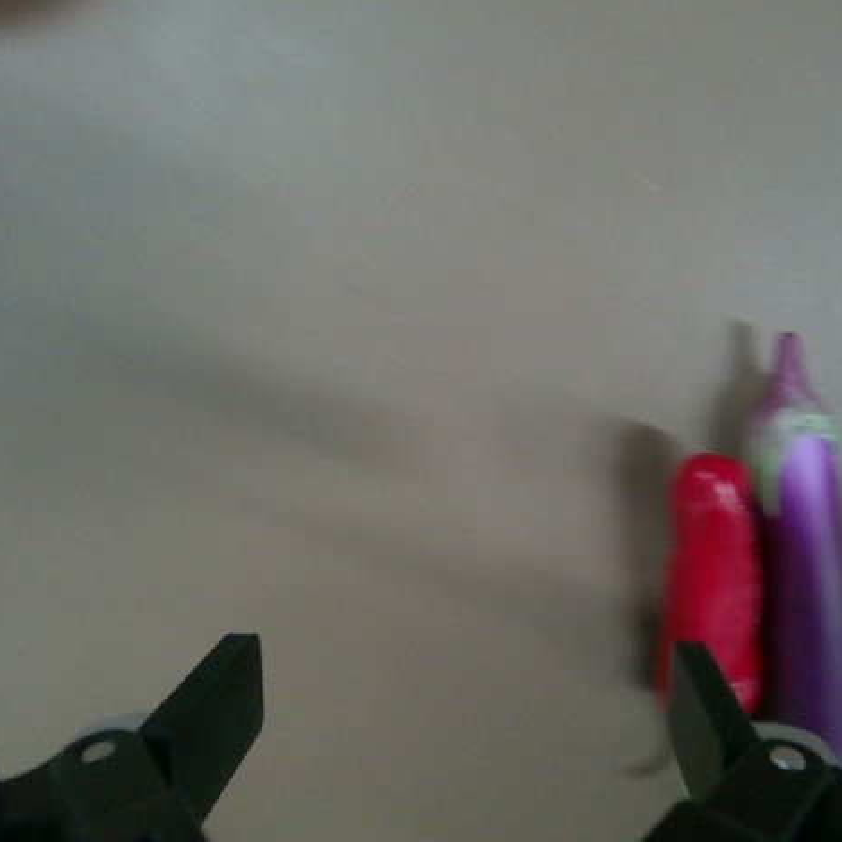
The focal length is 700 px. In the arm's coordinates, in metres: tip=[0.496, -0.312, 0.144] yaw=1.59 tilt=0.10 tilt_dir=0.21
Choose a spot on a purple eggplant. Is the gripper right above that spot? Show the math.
Purple eggplant: at (814, 661)
Spot straight below the gripper: (481, 497)
Gap right in the picture: about 0.143 m
Gap up in the picture: about -0.068 m
Picture right, in the arm's axes = (cos(yaw), sin(yaw)) = (cos(1.59), sin(1.59)) = (-0.019, 1.000)
Picture up, in the arm's axes = (-sin(yaw), cos(yaw)) = (-1.000, -0.019)
Move = gap right * picture right + gap up * picture up = 0.143 * (-0.019, 1.000) + (-0.068) * (-1.000, -0.019) = (0.065, 0.144) m
Target = tip + move = (0.496, -0.312) + (0.065, 0.144) = (0.561, -0.168) m
Length of the move = sqrt(0.065^2 + 0.144^2) = 0.158 m
Lined up (within 0.02 m)? 0.158 >= 0.02, so no
